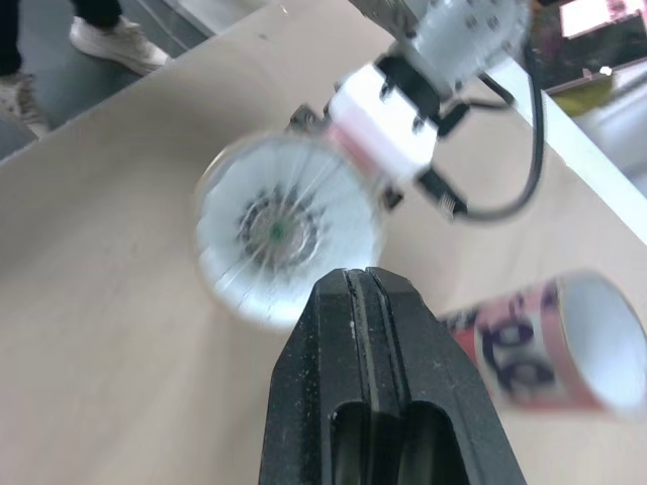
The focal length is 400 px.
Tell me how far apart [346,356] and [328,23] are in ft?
1.246

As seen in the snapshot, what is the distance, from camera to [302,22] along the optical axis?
0.351 m

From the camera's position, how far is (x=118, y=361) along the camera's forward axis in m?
0.198

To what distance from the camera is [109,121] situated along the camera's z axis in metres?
0.237

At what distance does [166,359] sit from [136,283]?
4.4 centimetres

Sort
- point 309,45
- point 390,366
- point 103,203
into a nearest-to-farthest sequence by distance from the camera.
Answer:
1. point 390,366
2. point 103,203
3. point 309,45

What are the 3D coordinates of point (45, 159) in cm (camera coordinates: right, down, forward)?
(-15.3, -4.7, 21.2)

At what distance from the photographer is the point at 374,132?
16.4 cm

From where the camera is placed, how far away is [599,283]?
0.189 metres

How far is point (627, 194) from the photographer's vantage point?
0.580m

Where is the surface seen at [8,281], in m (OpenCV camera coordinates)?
(-0.152, 0.018, 0.187)

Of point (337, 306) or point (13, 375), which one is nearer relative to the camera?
point (337, 306)

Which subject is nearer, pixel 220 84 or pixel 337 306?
pixel 337 306

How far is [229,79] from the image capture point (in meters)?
0.290

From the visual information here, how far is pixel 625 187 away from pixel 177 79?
637mm

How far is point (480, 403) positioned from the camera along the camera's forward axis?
5.9 cm

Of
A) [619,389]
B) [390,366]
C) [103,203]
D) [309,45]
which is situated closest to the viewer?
[390,366]

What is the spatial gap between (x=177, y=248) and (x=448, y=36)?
7.16 inches

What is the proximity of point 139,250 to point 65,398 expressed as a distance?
0.264 ft

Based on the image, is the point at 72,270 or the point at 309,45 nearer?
the point at 72,270

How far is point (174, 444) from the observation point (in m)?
0.197

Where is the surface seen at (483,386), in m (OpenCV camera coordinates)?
(0.025, 0.022, 0.061)

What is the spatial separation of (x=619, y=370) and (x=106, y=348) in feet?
0.788
